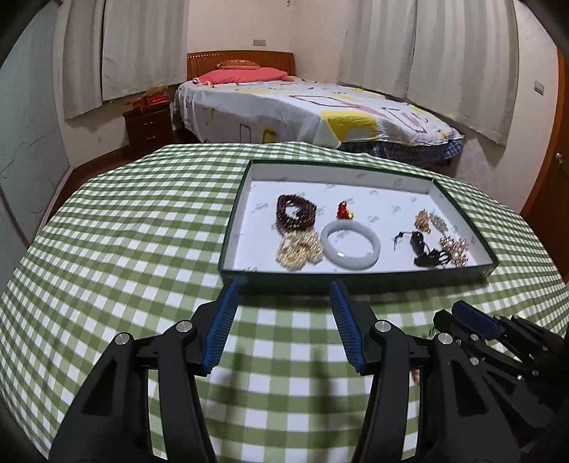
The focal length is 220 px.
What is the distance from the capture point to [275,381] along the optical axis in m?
0.132

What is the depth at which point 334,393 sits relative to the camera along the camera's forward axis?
0.124 m

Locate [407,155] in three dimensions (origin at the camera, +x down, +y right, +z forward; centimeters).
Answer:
(-32.1, 53.1, 81.2)

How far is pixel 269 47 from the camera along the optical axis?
6.614ft

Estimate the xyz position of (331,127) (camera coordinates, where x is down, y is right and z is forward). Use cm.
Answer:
(-26.1, 11.9, 51.3)

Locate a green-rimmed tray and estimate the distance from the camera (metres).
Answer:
(355, 280), 0.172 metres

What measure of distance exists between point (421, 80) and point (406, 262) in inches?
70.73

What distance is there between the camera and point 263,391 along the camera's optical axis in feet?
0.409

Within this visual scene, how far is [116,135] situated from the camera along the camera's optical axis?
1.622 meters

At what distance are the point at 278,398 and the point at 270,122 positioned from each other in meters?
0.713

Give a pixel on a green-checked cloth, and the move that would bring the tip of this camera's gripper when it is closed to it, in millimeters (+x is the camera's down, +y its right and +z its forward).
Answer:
[142,249], offset (-12, -168, 88)

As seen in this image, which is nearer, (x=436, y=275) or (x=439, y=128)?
(x=436, y=275)

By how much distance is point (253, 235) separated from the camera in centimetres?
24.5

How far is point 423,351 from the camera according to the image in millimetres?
61

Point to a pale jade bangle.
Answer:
(350, 244)

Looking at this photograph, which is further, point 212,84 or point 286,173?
point 212,84

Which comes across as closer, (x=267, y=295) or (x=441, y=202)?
(x=267, y=295)

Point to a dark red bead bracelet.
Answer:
(294, 213)

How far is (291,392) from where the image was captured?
12.5cm

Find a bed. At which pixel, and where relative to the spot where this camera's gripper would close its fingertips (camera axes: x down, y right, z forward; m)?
(302, 106), offset (-0.382, 0.050, 0.421)

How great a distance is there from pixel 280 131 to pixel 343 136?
0.656 feet

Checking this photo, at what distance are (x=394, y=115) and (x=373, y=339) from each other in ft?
3.436

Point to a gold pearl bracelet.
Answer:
(298, 249)
